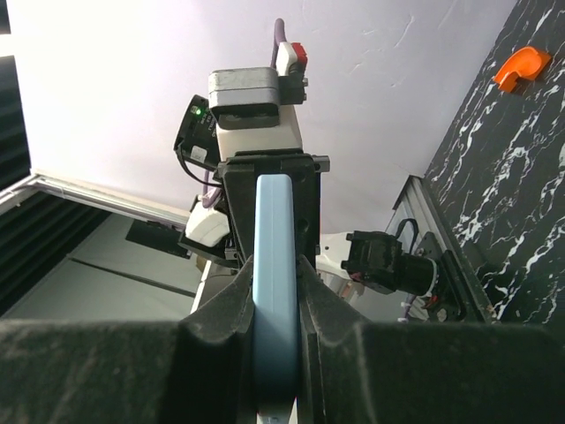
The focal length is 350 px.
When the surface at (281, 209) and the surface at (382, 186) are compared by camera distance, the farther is the surface at (382, 186).
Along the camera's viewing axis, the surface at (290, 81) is 20.6 centimeters out.
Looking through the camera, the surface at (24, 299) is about 293.1 centimeters away.
